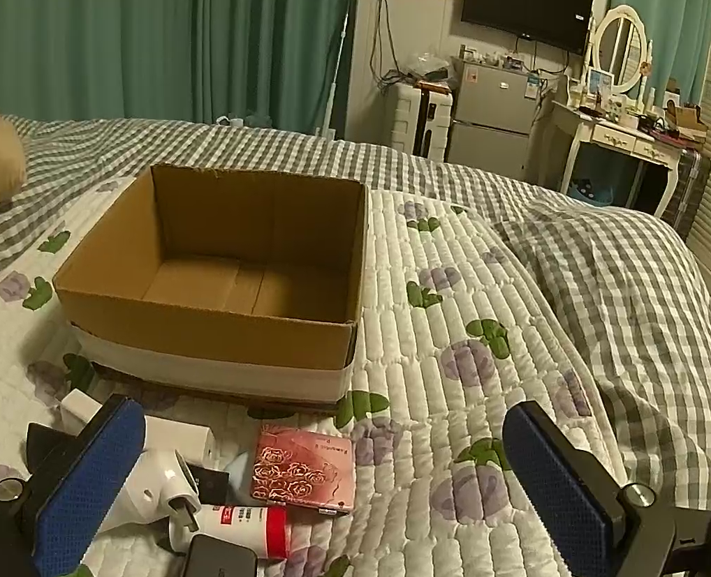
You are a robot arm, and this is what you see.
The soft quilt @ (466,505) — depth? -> ~212 mm.
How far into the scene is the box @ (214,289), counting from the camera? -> ~424 mm.
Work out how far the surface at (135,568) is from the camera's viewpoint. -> ~204 mm.
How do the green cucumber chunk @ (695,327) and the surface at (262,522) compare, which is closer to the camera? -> This photo doesn't show any green cucumber chunk.
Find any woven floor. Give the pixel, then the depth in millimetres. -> The camera can't see the woven floor from here.
